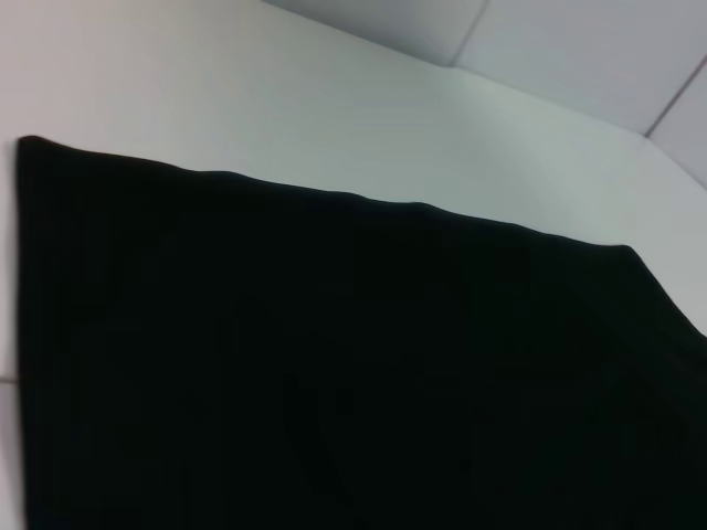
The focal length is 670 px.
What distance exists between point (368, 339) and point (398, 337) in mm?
22

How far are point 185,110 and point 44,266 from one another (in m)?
0.209

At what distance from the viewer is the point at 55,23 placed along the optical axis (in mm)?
500

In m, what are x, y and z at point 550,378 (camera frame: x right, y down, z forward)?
(0.127, 0.068, 0.419)

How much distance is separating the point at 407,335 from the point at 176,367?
144 mm

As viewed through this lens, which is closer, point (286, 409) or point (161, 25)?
point (286, 409)

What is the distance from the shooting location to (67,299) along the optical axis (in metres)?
0.300

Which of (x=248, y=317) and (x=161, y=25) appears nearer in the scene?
(x=248, y=317)

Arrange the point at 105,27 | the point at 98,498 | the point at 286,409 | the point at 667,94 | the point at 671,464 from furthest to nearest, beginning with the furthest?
the point at 667,94 > the point at 105,27 > the point at 671,464 > the point at 286,409 > the point at 98,498

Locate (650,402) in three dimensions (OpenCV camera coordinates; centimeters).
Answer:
(19.9, 8.8, 44.4)

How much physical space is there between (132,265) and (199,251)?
0.042 metres

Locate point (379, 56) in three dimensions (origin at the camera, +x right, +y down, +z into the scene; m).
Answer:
(0.039, -0.251, 0.798)

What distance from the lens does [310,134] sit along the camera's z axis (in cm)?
54.7

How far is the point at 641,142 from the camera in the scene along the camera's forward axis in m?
1.005

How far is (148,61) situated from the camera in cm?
51.9

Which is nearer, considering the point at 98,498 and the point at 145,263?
the point at 98,498

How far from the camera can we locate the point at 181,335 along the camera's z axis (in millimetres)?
312

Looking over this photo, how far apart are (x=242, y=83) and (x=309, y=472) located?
378mm

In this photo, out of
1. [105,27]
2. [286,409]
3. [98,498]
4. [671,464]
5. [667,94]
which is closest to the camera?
[98,498]

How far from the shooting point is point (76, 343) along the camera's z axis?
0.284 metres

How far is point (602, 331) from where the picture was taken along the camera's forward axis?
493mm

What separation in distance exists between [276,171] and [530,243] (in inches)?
8.88

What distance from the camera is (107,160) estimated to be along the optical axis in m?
0.394
